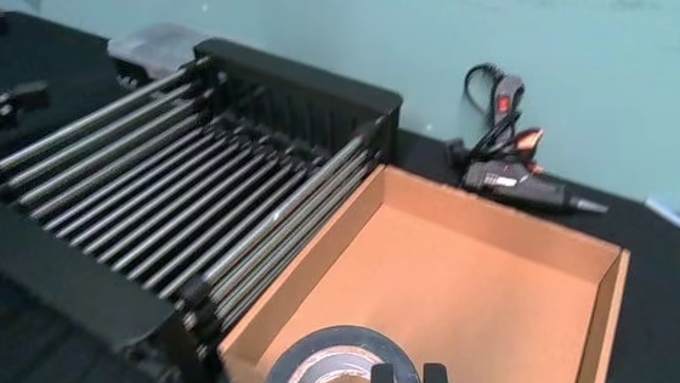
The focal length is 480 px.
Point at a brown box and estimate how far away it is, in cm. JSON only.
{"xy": [489, 291], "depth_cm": 35.7}
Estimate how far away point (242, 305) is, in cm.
29.7
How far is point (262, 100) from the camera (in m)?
0.446
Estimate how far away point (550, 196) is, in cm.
40.9
